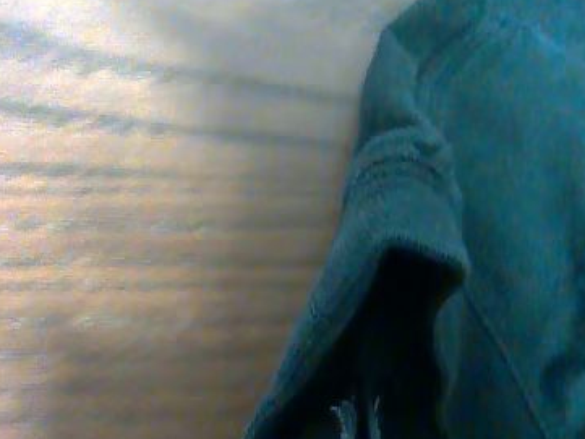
**Question:** Estimate the distance between the camera and the point at (401, 42).
**Answer:** About 126 millimetres.

**Question:** Please determine how far apart the point at (248, 20) and the point at (572, 203) are.
**Answer:** Just about 88 millimetres.

**Question:** Depth reading at the point at (370, 59)?
**Answer:** I'd say 124 millimetres.

**Question:** Estimate the distance between the camera and the point at (248, 20).
**Answer:** Close to 124 millimetres.

**Question:** Depth of the point at (572, 203) from the viewer?
**Answer:** Close to 119 millimetres.

